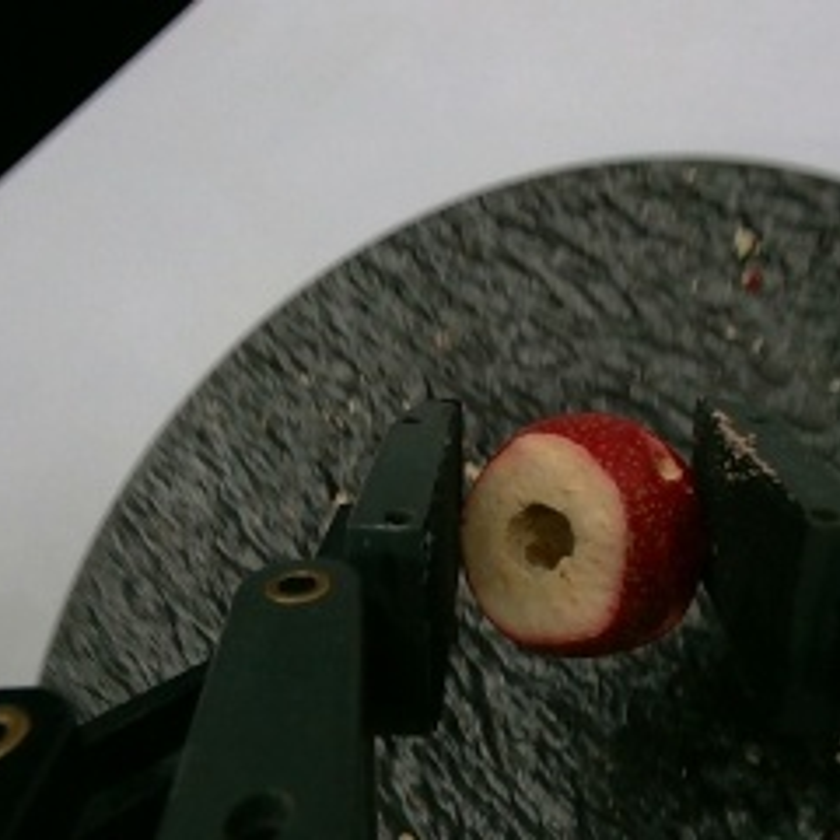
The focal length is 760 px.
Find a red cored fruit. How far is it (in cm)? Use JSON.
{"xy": [582, 530], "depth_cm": 8.5}
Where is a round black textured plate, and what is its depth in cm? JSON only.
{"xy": [568, 295], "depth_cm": 17.8}
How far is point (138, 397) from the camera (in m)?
0.250
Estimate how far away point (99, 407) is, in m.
0.255
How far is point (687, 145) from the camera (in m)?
0.216
